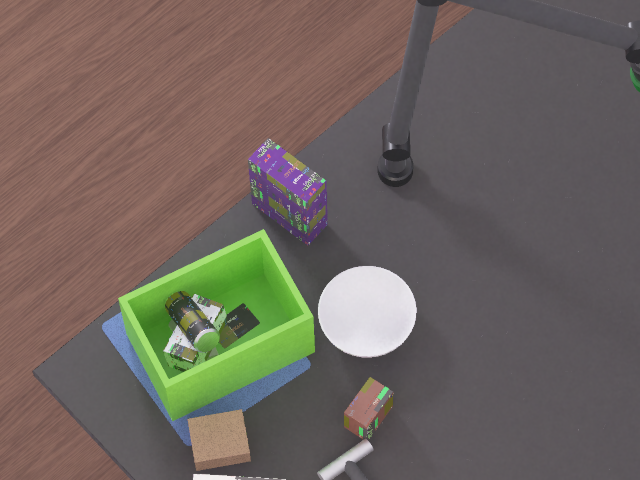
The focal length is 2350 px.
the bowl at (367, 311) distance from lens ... 448 cm
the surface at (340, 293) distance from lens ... 447 cm
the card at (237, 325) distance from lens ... 447 cm
